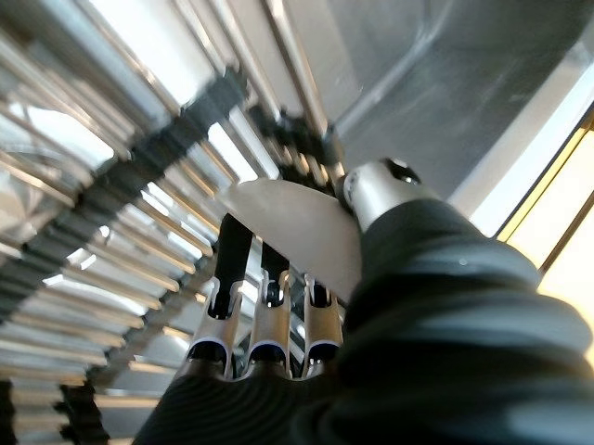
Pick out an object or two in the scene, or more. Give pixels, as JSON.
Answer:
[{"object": "plate", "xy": [289, 223]}]

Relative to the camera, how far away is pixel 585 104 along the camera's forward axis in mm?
343

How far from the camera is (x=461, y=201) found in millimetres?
292

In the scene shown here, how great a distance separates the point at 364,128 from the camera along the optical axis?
1.305 ft
